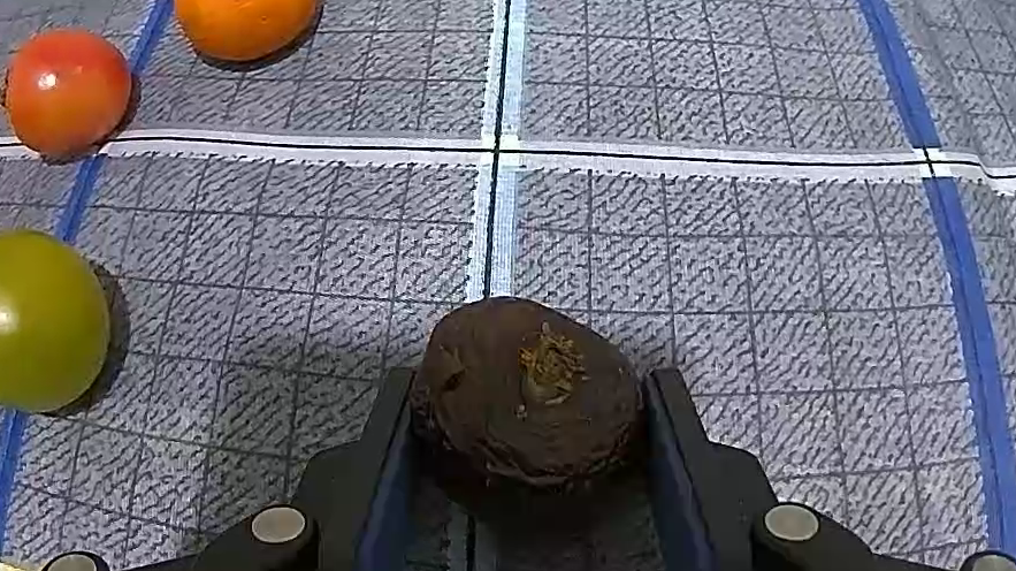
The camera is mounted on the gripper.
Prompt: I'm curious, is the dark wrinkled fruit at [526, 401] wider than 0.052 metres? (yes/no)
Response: no

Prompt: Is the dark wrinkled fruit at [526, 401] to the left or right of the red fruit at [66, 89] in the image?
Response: right

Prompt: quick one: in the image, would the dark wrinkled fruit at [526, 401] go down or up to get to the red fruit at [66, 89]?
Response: up

